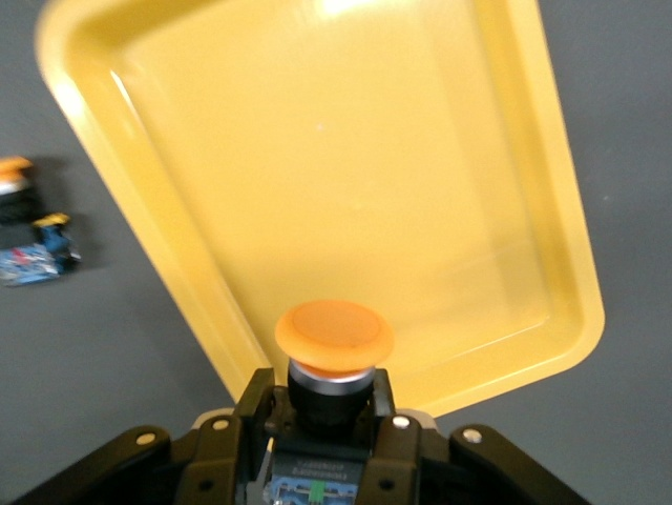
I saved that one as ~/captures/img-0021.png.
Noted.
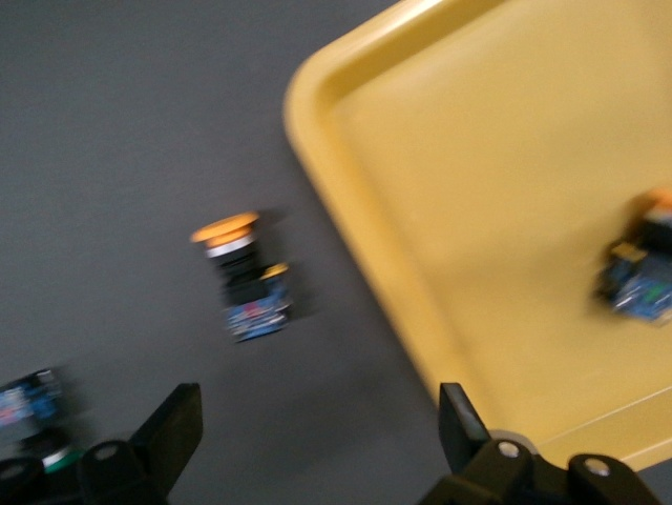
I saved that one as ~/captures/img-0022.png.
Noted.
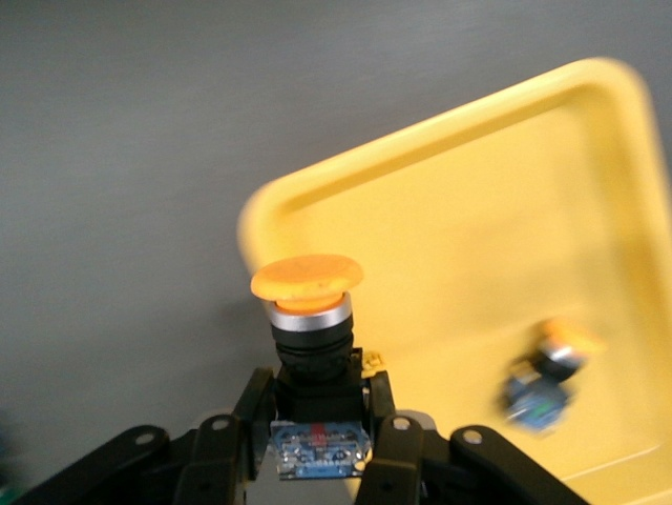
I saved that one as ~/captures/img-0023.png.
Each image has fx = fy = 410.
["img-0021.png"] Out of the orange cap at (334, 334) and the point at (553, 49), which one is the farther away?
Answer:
the point at (553, 49)
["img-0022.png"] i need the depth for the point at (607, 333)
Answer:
0.282 m
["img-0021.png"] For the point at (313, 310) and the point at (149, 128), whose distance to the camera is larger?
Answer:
the point at (149, 128)
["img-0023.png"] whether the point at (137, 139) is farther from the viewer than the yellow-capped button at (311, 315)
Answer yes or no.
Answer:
yes
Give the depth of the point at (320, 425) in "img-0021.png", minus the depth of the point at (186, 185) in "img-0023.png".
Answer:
-0.154 m
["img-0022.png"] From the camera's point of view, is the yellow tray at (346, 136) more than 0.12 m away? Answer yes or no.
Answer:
yes
